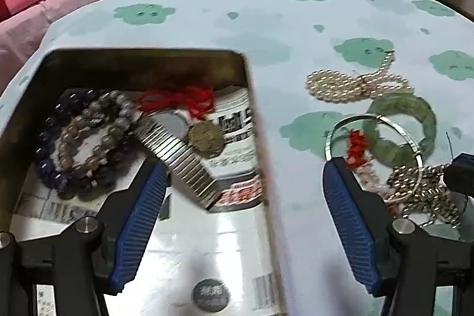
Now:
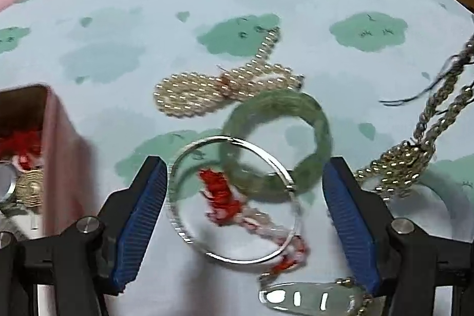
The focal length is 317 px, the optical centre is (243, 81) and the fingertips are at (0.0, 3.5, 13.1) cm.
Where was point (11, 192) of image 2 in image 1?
[183, 137]
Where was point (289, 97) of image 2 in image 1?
[409, 99]
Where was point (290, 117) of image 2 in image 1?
[405, 115]
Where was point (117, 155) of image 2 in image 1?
[279, 122]
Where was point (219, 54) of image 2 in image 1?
[352, 62]
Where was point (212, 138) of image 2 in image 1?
[360, 117]
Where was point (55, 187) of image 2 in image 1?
[258, 135]
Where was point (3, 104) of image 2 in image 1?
[178, 61]
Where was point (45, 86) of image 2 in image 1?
[237, 52]
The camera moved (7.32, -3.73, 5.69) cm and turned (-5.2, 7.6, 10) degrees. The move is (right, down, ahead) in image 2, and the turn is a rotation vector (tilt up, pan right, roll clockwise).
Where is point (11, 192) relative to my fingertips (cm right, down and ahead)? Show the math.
Same point in image 1: (183, 137)
Lens distortion: too large to triangulate
Estimated depth ≈ 13.8 cm
Right of the camera ≈ -13.4 cm
Down from the camera ≈ 6.4 cm
Offset = (right, down, depth) − fingertips = (-13.4, 6.4, 13.8) − (0.0, 3.5, 13.1) = (-13.4, 2.9, 0.7) cm
Between the fingers? no
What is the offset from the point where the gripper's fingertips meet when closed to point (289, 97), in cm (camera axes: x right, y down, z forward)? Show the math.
Same point in image 1: (409, 99)
Lens distortion: too large to triangulate
Estimated depth ≈ 18.9 cm
Right of the camera = (x − centre x) × depth ÷ focal length = (289 − 243) × 18.9 ÷ 317 = 2.7 cm
Down from the camera = (y − centre y) × depth ÷ focal length = (97 − 81) × 18.9 ÷ 317 = 1.0 cm
Offset = (right, down, depth) − fingertips = (2.7, 1.0, 18.9) − (0.0, 3.5, 13.1) = (2.7, -2.5, 5.8) cm
Between the fingers? no
